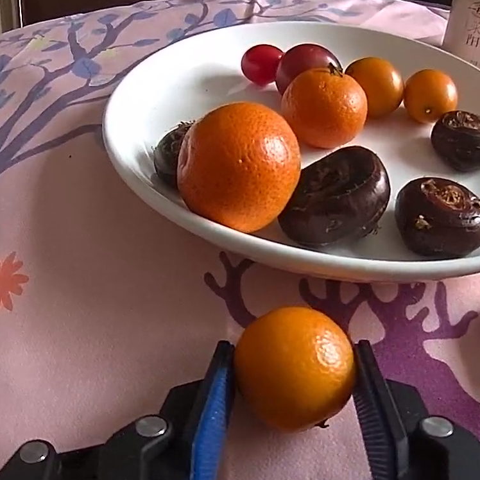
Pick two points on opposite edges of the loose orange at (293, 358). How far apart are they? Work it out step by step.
Actual size ≈ 3.6 cm
Edges: (285, 306), (305, 429)
Size in pixels = √((305 − 285)² + (429 − 306)²) = 125 px
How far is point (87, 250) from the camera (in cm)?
15.8
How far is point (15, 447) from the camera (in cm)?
10.1
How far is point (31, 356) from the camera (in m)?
0.124
